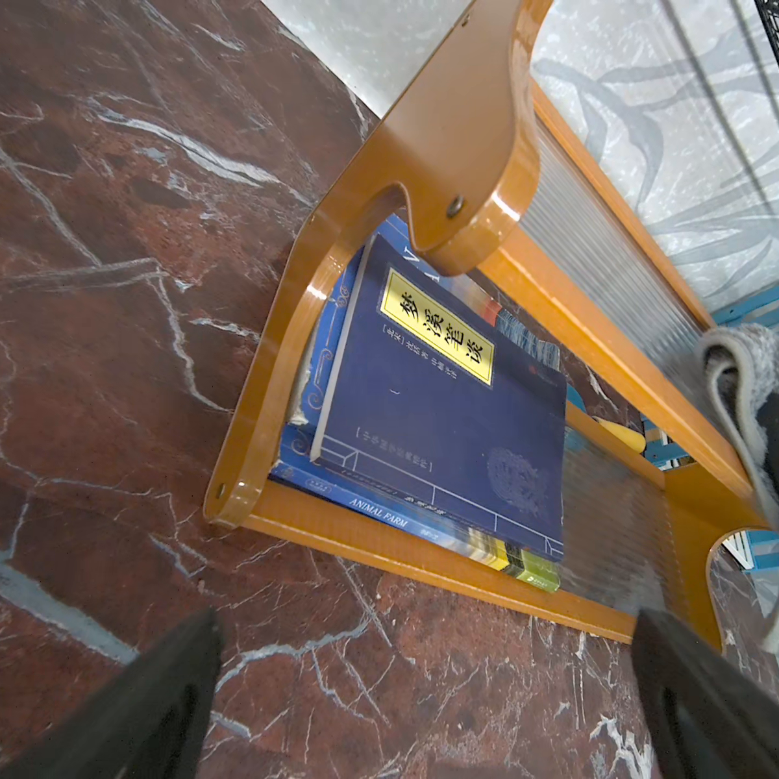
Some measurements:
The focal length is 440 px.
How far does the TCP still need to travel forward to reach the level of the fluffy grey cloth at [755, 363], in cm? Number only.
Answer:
15.2
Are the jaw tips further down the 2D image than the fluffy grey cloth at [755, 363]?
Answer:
yes
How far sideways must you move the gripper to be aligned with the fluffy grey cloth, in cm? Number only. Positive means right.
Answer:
17.7
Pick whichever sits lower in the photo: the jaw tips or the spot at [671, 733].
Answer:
the spot at [671, 733]
